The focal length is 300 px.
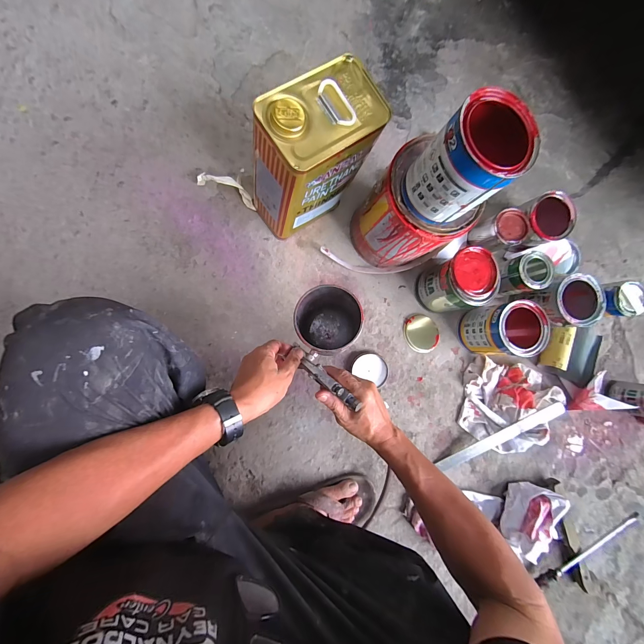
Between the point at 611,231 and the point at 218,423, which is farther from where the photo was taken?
the point at 611,231

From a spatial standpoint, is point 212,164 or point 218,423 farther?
point 212,164

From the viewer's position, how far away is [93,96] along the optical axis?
1.881 feet

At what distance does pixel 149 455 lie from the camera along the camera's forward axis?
265 mm

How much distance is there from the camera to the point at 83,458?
23.7cm

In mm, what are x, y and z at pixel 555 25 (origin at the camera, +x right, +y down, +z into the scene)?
(536, -681, 680)

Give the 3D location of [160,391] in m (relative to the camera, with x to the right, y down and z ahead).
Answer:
(-0.162, 0.070, 0.297)

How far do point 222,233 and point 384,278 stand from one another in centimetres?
34.7

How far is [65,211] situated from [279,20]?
59.3 cm

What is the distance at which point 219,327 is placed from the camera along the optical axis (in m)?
0.594

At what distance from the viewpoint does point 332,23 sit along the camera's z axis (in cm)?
64.7

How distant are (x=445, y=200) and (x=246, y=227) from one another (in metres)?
0.381

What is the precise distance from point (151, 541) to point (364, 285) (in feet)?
1.690

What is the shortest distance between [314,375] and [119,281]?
450 mm

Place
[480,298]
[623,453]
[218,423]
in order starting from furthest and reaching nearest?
[623,453]
[480,298]
[218,423]

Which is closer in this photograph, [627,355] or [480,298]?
[480,298]

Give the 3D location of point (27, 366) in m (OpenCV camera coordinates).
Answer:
(-0.224, 0.034, 0.225)

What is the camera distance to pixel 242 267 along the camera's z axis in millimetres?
600

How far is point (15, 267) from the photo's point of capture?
563 millimetres

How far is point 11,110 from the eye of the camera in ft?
1.873

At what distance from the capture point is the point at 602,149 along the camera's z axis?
28.20 inches

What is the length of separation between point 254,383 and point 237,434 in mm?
59

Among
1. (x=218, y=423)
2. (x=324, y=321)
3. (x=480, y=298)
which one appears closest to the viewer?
(x=218, y=423)
